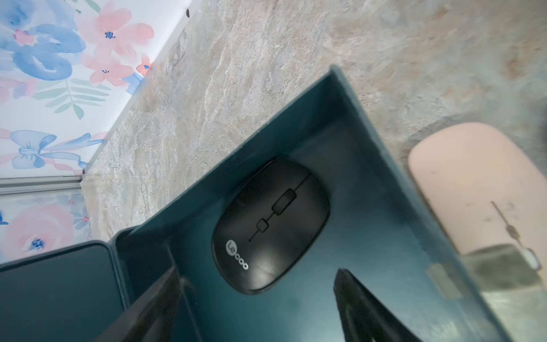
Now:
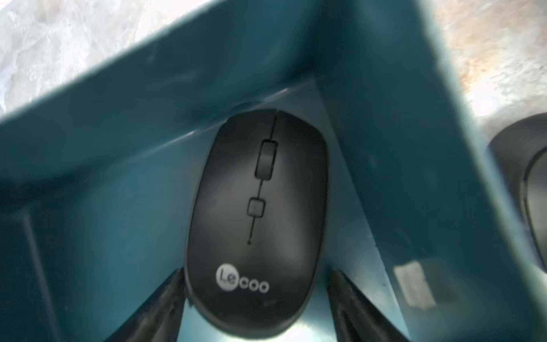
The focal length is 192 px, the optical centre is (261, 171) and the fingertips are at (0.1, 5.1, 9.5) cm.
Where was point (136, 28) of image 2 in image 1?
[203, 100]
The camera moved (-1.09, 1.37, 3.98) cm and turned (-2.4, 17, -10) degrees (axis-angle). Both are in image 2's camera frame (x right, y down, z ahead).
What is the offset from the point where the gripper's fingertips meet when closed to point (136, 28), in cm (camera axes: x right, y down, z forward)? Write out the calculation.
In image 1: (203, 100)
Lens distortion: small, but non-square pixels can throw off triangulation
Estimated depth ~ 20.9 cm
Right of the camera ~ -13.6 cm
Down from the camera ~ -14.5 cm
Offset = (right, down, depth) - fingertips = (-13.6, -14.5, 20.9) - (0.1, 5.1, 9.5) = (-13.7, -19.6, 11.4) cm
Between the fingers? no
